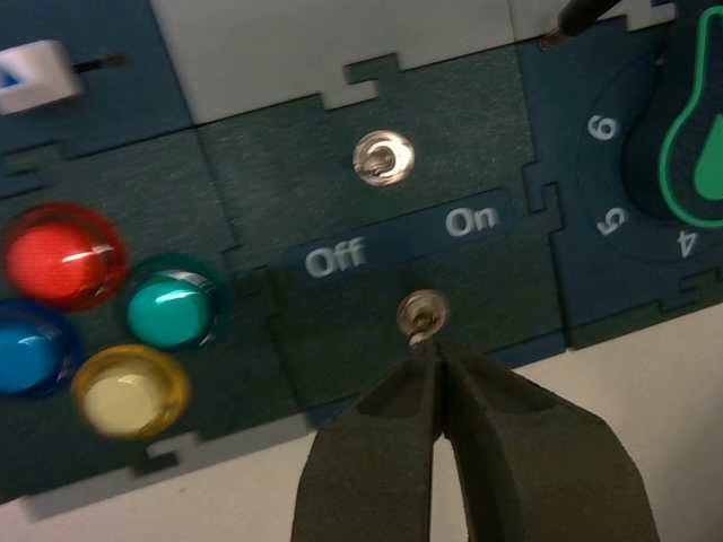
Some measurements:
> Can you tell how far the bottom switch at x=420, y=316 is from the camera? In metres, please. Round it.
0.16 m.
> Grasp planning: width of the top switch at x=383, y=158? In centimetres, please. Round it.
2 cm.
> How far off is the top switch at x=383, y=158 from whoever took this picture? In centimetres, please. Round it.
15 cm.
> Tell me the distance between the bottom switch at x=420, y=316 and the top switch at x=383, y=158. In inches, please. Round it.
2 in.
